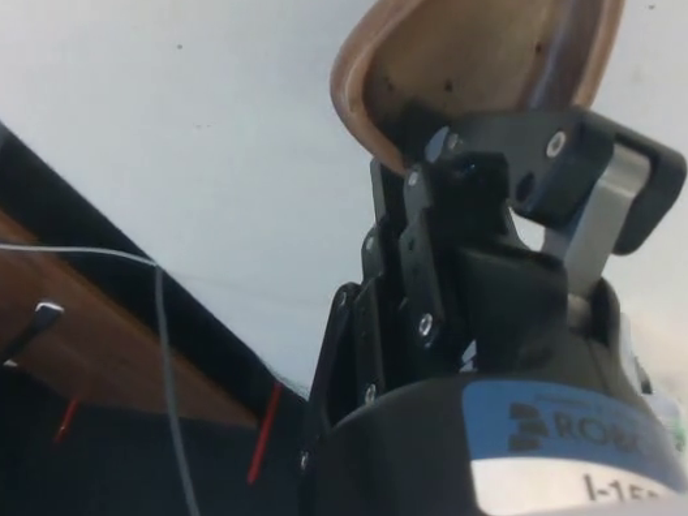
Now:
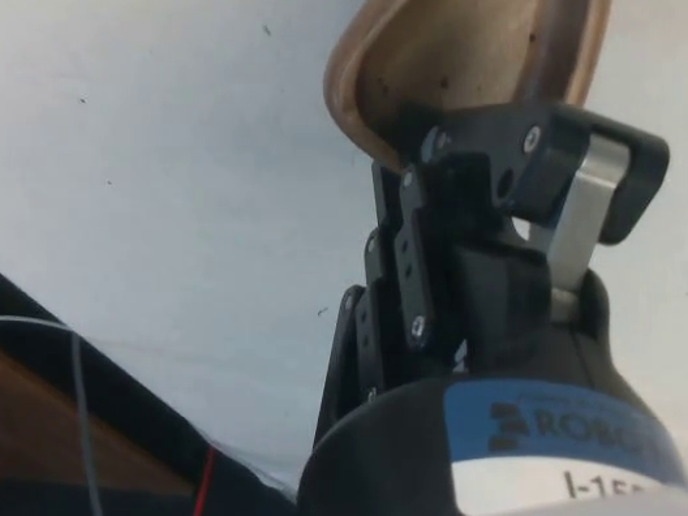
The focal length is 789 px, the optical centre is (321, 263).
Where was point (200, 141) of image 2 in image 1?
[285, 86]
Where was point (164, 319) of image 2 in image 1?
[242, 257]
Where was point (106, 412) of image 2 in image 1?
[181, 344]
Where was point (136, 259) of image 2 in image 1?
[219, 198]
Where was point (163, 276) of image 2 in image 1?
[243, 215]
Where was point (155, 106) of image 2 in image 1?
[246, 52]
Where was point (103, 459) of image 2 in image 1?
[176, 388]
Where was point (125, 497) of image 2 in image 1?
[195, 425]
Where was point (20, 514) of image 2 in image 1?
[98, 435]
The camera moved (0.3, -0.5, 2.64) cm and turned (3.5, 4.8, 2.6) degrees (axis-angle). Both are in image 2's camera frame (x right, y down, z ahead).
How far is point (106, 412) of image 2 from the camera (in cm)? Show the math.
Match in image 1: (181, 344)
Lens distortion: small
With the camera's turn undone = (181, 344) rotated by (-3.5, -4.8, -2.6) degrees = (115, 403)
Disparity in x = 115 - 106 = 9 px, too small to triangulate
Depth ~ 98.5 cm
